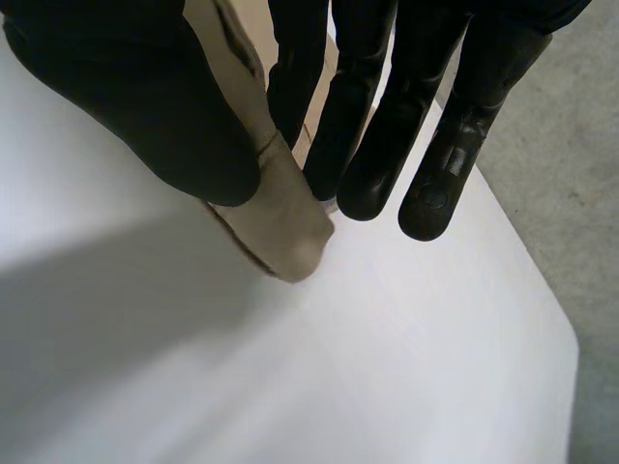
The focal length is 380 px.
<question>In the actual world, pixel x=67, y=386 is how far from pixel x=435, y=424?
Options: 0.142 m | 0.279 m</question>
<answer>0.279 m</answer>
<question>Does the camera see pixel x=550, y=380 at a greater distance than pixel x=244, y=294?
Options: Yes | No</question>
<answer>Yes</answer>
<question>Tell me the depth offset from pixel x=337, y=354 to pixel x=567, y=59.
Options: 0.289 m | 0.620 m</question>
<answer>0.289 m</answer>
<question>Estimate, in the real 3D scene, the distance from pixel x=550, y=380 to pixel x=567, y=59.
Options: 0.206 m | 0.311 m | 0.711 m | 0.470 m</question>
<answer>0.470 m</answer>
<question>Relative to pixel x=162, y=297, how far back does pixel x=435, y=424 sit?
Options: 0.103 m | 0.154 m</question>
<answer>0.103 m</answer>
